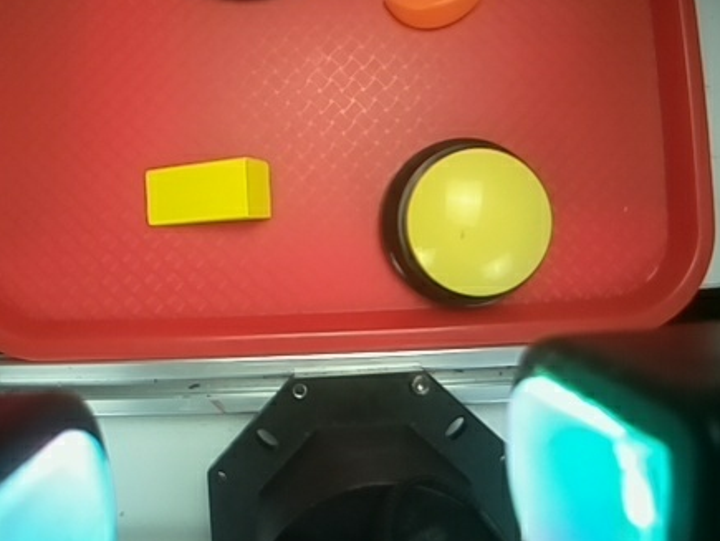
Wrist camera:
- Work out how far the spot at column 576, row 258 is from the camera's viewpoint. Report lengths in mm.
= 303
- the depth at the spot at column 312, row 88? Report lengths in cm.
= 28.8
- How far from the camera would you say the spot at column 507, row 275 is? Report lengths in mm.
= 266
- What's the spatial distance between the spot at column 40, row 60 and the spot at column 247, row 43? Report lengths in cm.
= 11.4
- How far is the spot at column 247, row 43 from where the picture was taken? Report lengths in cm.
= 28.4
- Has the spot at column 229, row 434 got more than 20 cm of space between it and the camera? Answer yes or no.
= Yes
